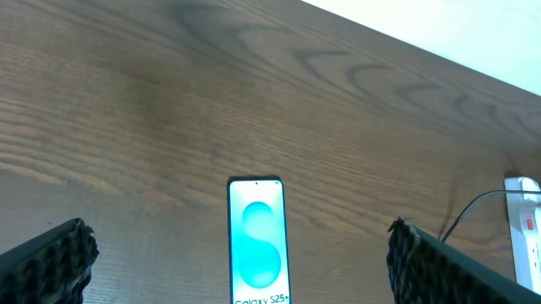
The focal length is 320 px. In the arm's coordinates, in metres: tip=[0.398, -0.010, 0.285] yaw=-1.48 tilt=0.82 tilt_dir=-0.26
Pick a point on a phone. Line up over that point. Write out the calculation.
Phone: at (256, 194)
Going straight down, the gripper lands at: (154, 229)
Gap right in the image ≈ 0.119 m
Gap up in the image ≈ 0.043 m
Image right, in the arm's axes = (cos(yaw), sin(yaw)) = (cos(-1.48), sin(-1.48)) = (0.091, -0.996)
Image up, in the arm's axes = (-sin(yaw), cos(yaw)) = (0.996, 0.091)
Move = gap right × image right + gap up × image up = 0.119 × (0.091, -0.996) + 0.043 × (0.996, 0.091) = (0.054, -0.115) m
Goal = tip + move = (0.398, -0.010) + (0.054, -0.115) = (0.452, -0.125) m
Length of the move = √(0.054² + (-0.115)²) = 0.127 m
Lined up to begin with (within 0.02 m)? 0.127 ≥ 0.02, so no
